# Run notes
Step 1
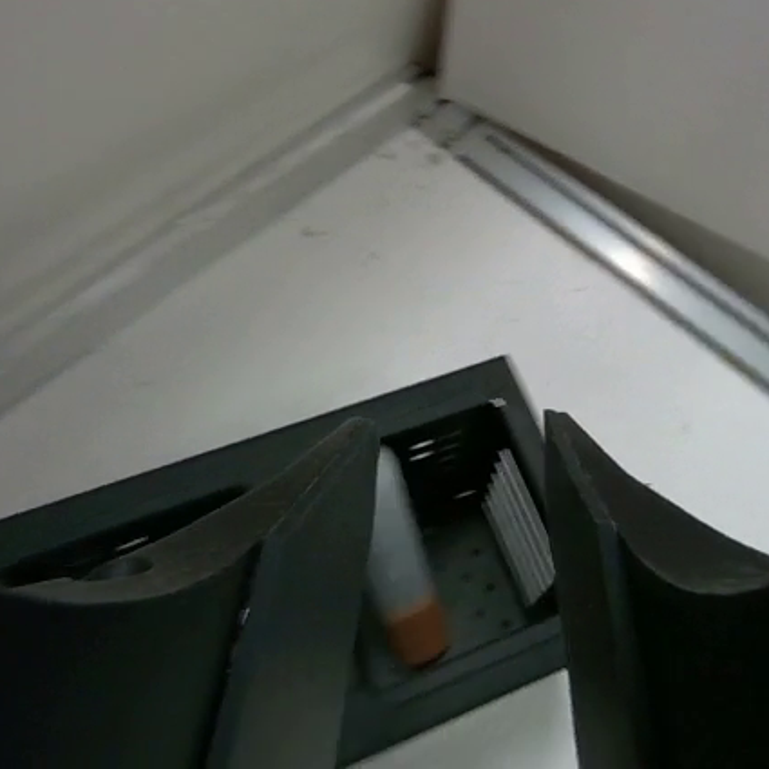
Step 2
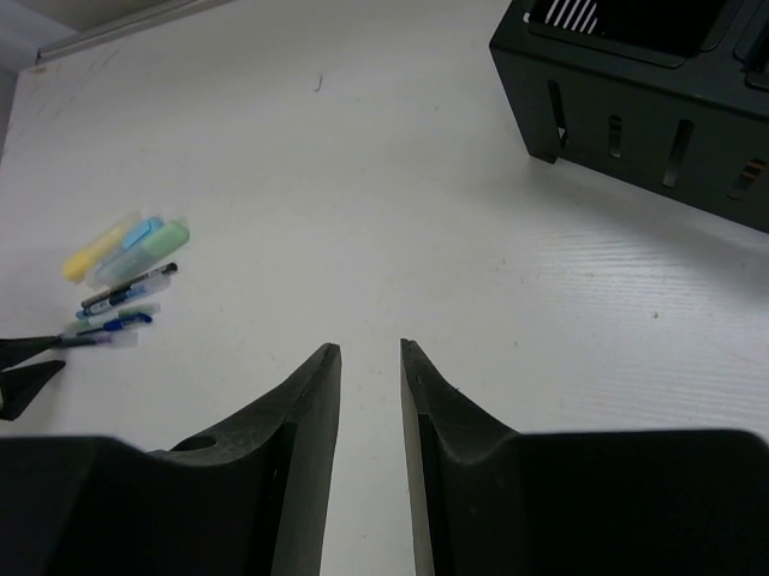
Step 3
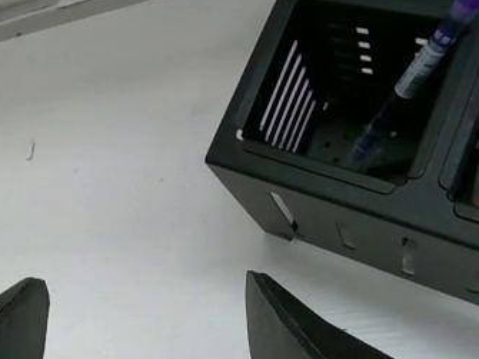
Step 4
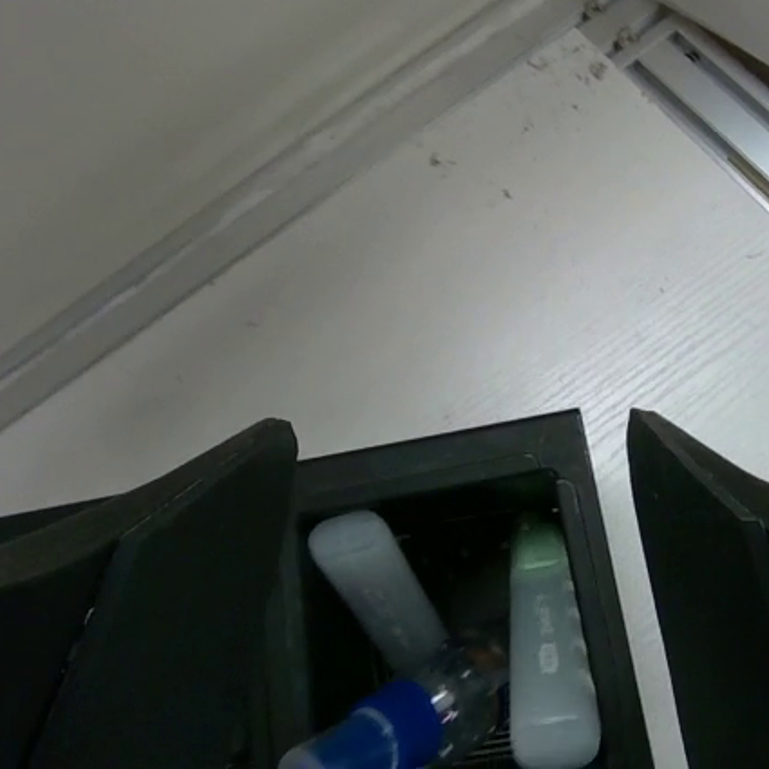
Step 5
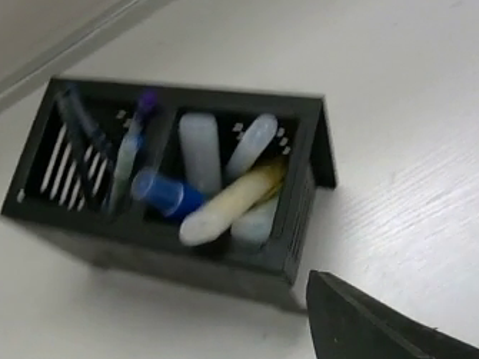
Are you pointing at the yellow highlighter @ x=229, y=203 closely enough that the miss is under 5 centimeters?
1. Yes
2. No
2.
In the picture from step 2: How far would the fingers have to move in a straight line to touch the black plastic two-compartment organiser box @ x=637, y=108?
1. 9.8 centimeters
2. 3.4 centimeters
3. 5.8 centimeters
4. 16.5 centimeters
4.
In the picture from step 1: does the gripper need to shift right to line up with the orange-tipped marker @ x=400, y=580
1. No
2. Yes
1.
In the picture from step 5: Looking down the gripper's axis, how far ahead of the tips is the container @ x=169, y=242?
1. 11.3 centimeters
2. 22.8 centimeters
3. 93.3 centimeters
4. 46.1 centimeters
1.
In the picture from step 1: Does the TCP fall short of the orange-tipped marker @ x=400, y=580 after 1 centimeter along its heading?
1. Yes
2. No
1.
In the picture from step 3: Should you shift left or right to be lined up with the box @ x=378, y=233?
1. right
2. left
1.
